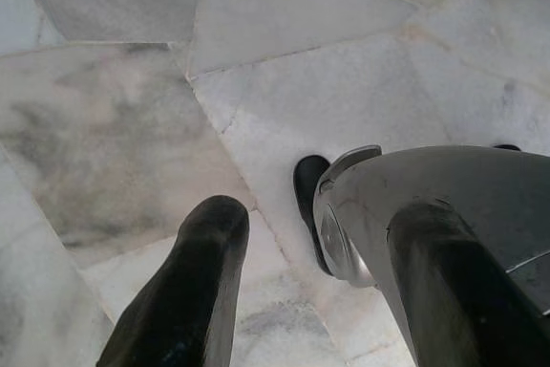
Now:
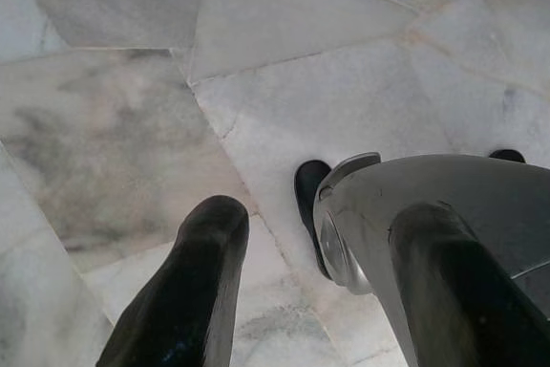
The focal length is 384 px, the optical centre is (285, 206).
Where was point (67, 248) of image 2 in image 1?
[65, 244]
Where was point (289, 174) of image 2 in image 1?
[288, 169]
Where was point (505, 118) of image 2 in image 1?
[504, 113]
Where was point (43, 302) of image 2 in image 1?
[41, 298]
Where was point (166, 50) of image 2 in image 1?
[164, 44]
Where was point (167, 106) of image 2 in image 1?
[165, 101]
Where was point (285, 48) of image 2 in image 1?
[285, 42]
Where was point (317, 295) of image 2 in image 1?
[316, 290]
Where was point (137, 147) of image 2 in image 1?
[135, 142]
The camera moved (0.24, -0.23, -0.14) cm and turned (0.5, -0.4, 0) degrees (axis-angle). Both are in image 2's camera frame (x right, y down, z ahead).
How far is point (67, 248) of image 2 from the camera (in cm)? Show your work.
Match in image 1: (65, 244)
Lens distortion: small
With the camera's turn undone = (65, 244) rotated by (-0.5, 0.4, 0) degrees = (68, 247)
Shift in x = 68 - 67 = 1 px, too small to triangulate
Depth by eye: about 59.3 cm
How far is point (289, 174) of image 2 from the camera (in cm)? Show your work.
Match in image 1: (288, 169)
Lens distortion: small
With the camera's turn undone = (288, 169) rotated by (-0.5, 0.4, 0) degrees = (291, 172)
Shift in x = 291 - 289 = 2 px, too small to triangulate
Depth by eye: about 58.4 cm
